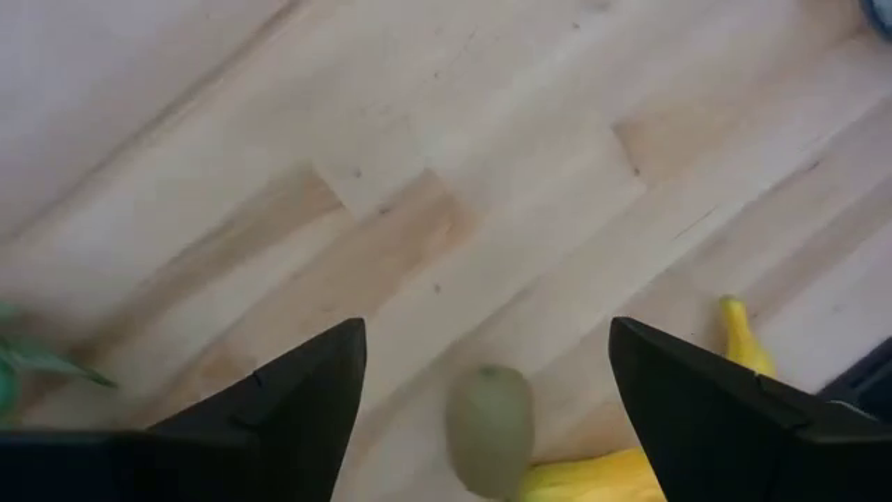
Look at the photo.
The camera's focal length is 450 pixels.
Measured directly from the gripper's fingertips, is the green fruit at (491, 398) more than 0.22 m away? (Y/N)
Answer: N
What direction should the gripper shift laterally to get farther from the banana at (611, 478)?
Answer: left
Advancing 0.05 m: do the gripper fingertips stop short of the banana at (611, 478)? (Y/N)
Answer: Y
